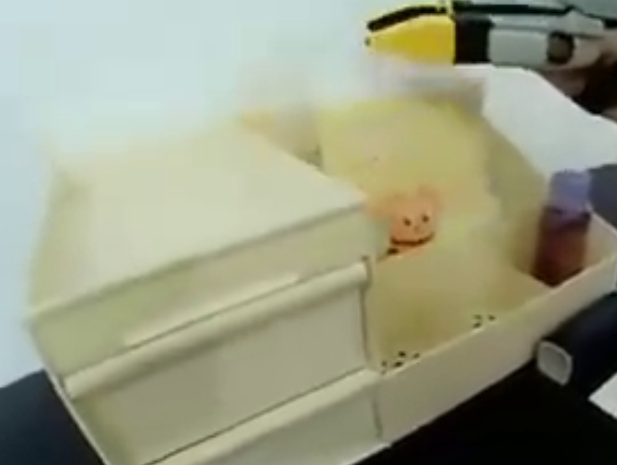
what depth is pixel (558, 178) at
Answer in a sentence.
From the viewpoint of this photo, pixel (558, 178) is 28.7 cm away.
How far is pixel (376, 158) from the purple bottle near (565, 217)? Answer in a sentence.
The distance of pixel (376, 158) from the purple bottle near (565, 217) is about 13.4 cm.
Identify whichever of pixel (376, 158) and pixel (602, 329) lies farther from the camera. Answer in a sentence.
Out of pixel (376, 158) and pixel (602, 329), the one further from the camera is pixel (376, 158).
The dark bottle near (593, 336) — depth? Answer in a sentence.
The distance between the lens and the dark bottle near (593, 336) is 25.6 cm.
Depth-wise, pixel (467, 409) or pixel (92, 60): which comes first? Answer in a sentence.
Looking at pixel (467, 409) and pixel (92, 60), what sits nearer the lens is pixel (467, 409).
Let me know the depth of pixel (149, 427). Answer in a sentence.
As far as I can tell, pixel (149, 427) is 17.3 cm from the camera.
